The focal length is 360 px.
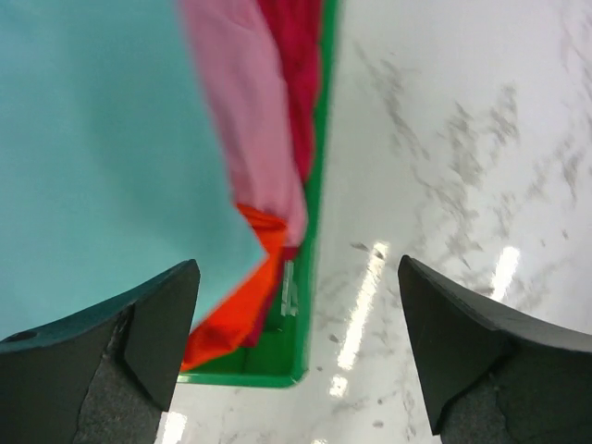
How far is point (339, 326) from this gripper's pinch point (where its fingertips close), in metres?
0.212

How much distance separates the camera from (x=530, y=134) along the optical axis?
0.323 metres

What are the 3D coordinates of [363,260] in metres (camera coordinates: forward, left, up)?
(0.333, -0.058, -0.034)

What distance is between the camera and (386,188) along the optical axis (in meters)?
0.324

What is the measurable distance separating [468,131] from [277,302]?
9.04 inches

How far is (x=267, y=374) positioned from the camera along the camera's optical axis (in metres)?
0.282

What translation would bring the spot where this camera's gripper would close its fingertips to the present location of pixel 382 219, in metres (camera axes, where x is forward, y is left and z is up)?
(0.179, -0.075, 0.022)

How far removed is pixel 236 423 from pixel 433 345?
1.005 feet

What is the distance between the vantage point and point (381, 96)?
311 millimetres

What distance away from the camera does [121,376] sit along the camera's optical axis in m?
0.087

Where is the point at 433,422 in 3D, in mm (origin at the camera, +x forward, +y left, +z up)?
(112, -41, -62)

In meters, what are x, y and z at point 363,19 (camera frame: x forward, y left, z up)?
(0.301, -0.053, 0.171)

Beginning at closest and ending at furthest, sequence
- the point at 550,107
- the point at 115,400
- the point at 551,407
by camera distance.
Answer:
the point at 551,407, the point at 115,400, the point at 550,107

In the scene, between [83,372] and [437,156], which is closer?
[83,372]

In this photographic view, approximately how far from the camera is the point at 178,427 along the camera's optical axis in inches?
13.80

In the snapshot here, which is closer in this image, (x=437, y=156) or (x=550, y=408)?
(x=550, y=408)

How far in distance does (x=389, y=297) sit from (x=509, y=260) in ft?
0.390

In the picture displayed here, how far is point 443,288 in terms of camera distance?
0.360ft

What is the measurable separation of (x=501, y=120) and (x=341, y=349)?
25.5 cm

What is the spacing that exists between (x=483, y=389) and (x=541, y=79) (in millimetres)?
334

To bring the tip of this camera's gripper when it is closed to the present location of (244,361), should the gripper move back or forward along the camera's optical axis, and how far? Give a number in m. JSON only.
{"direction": "forward", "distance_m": 0.143}

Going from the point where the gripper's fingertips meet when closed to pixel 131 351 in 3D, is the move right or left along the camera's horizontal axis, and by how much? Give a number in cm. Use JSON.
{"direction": "left", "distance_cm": 4.1}

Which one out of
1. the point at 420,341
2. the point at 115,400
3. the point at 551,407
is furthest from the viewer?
the point at 420,341

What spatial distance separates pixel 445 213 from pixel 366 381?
0.179 m

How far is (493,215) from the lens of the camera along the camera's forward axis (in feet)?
1.092

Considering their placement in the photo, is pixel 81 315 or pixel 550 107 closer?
pixel 81 315

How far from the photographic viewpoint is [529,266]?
342mm
